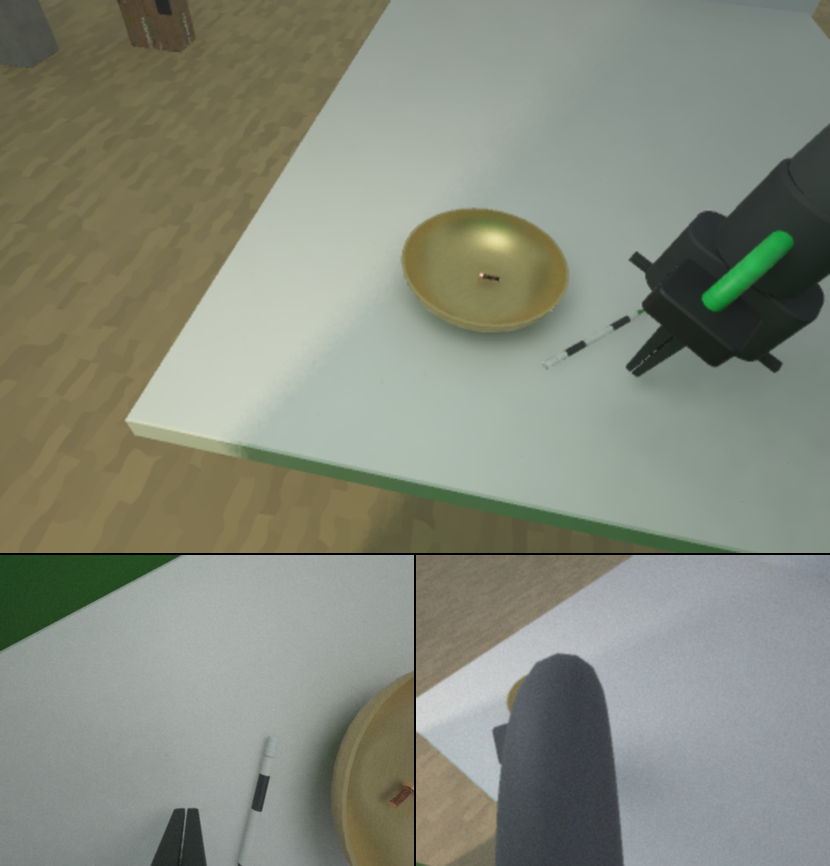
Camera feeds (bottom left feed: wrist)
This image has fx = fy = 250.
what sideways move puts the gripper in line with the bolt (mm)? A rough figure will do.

165 millimetres to the right

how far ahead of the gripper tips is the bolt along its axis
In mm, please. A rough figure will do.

46 millimetres

